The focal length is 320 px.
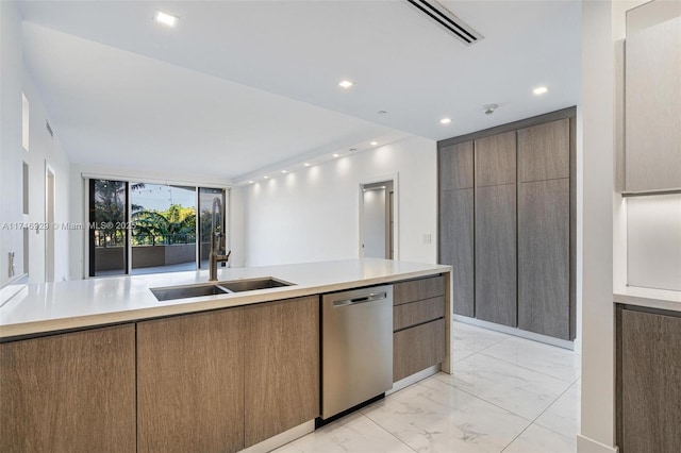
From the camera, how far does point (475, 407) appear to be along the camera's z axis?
2.22 metres

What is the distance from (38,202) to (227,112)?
225 centimetres

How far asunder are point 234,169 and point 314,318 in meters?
7.20

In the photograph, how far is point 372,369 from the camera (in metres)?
2.13

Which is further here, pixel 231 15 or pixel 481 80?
pixel 481 80

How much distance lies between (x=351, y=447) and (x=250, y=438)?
574mm

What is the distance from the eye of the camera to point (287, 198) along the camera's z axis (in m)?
7.70

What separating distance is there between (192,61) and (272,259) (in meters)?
6.45

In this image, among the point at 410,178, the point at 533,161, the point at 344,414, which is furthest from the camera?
the point at 410,178

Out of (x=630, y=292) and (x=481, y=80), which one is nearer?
(x=630, y=292)

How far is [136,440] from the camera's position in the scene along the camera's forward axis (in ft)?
4.34

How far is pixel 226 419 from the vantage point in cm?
155

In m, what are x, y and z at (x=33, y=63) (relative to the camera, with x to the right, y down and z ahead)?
(-2.76, -1.47, 2.84)

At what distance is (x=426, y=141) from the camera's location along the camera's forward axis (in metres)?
4.66

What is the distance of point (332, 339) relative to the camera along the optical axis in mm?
1922

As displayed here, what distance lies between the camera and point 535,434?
6.32 feet

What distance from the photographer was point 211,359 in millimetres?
1507

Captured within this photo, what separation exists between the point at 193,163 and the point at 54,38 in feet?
16.9

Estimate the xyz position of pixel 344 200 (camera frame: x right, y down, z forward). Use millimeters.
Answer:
(71, -496, 6016)

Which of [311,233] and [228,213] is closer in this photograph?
[311,233]

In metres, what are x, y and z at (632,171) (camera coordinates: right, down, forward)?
(1.46, -0.27, 1.58)

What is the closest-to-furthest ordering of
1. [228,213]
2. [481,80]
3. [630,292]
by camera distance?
1. [630,292]
2. [481,80]
3. [228,213]

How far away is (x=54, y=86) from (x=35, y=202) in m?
1.25
